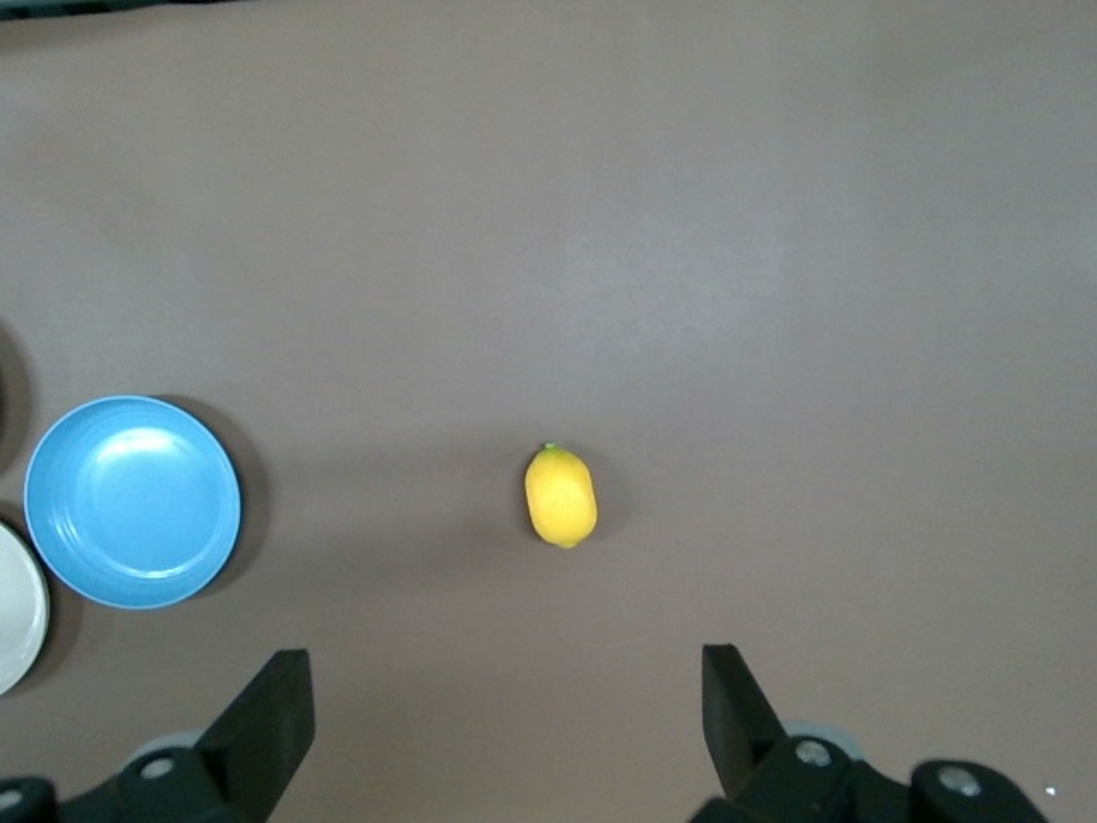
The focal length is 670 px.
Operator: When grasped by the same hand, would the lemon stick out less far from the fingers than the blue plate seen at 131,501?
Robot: yes
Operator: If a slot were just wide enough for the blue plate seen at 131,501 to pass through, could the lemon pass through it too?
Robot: yes
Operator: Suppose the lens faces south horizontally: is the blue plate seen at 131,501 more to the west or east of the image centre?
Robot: east
